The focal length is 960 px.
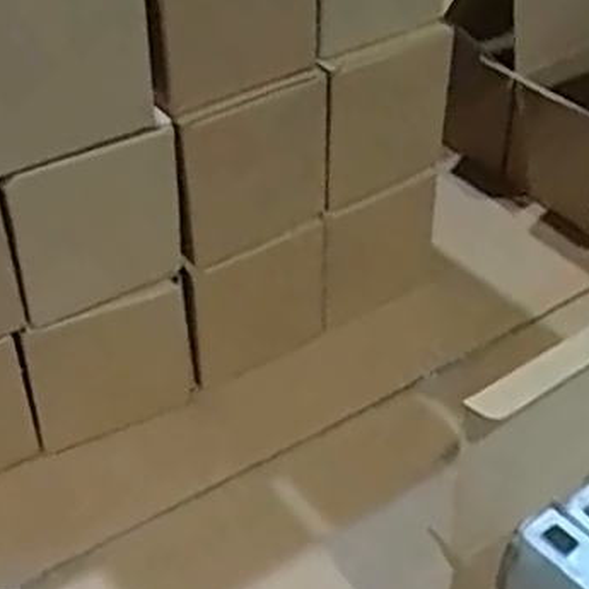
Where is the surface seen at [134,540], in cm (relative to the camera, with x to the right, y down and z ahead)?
(-8.6, 13.2, 52.1)

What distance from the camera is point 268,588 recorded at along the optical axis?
49.9cm

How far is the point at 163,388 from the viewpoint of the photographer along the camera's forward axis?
1.906 ft

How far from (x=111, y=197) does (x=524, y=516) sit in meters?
0.291

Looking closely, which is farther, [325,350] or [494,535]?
[325,350]

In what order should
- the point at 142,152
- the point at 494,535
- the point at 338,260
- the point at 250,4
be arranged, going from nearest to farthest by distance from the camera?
the point at 494,535 < the point at 250,4 < the point at 142,152 < the point at 338,260

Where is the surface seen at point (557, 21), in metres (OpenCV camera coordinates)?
(0.189, -0.197, 0.686)

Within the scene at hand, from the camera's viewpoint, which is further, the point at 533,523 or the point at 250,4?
the point at 250,4

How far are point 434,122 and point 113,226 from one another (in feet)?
0.691

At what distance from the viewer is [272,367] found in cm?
61.3

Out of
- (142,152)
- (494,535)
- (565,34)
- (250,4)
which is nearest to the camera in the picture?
(494,535)

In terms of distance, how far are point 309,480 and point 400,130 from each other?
21.8 cm

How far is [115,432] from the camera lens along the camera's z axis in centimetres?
57.8

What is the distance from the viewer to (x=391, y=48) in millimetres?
551

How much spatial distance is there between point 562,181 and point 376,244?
0.196m

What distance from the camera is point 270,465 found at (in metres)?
0.562

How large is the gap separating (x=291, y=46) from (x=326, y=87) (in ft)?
0.109

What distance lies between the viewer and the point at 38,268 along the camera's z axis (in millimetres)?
558

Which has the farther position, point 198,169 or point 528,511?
point 198,169

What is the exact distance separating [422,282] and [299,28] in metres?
0.219

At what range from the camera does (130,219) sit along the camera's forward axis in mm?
583

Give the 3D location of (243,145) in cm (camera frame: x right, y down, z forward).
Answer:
(-2.8, -8.0, 51.3)

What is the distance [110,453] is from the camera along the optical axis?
57.6 cm
